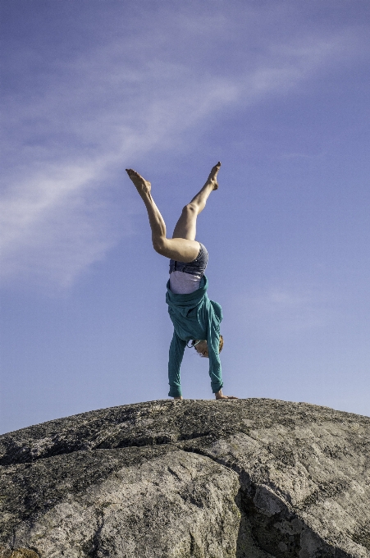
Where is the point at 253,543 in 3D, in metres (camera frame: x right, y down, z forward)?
(0.49, 1.92, 4.05)

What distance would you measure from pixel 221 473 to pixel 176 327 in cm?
366

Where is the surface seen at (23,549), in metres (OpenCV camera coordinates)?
(-0.89, 1.48, 3.07)

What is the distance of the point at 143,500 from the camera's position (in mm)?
3566

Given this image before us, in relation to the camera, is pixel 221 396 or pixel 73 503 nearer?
pixel 73 503

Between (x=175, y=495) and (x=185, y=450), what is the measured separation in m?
0.58

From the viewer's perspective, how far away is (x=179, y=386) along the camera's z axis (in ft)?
24.9

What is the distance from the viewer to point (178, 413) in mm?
5008

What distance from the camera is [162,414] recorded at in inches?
196

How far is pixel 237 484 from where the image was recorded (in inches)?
159

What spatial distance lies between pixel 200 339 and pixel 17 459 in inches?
133

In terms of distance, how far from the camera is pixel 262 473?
417cm

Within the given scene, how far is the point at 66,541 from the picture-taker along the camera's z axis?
3184 millimetres

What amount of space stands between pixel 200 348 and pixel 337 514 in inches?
152

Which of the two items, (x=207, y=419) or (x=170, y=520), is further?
(x=207, y=419)

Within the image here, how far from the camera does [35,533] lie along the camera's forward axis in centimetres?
316

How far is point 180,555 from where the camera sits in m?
3.41

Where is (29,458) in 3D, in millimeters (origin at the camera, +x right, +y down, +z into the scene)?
(-1260, 1457, 4547)

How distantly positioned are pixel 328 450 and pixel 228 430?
0.98m

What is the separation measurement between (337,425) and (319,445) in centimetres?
63

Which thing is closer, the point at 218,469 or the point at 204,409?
the point at 218,469

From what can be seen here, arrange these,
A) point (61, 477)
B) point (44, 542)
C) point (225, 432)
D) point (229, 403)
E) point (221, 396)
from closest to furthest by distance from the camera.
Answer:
point (44, 542), point (61, 477), point (225, 432), point (229, 403), point (221, 396)

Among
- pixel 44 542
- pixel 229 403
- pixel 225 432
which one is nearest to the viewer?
pixel 44 542
